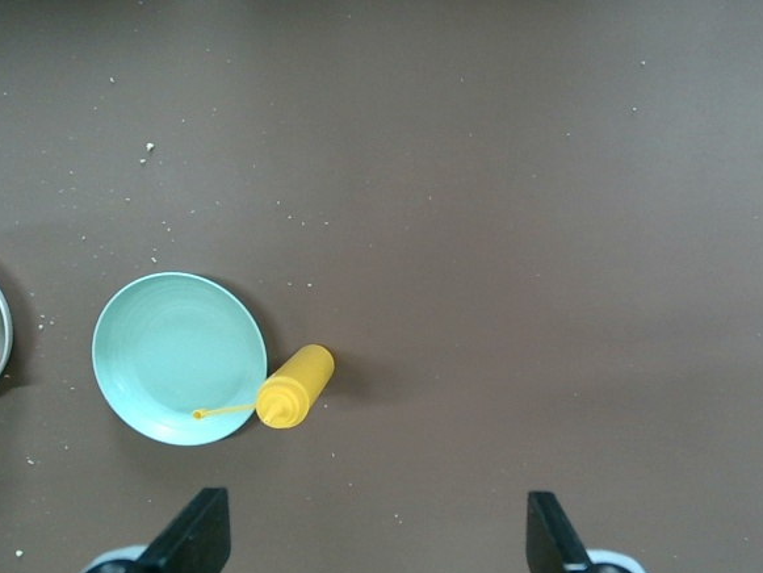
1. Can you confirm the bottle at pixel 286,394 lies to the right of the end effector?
No.
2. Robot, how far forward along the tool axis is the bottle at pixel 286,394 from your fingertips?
268 millimeters.
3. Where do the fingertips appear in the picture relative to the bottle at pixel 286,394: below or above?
Below.
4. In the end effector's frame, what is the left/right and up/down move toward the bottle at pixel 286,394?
98 millimeters left / 37 millimeters down.
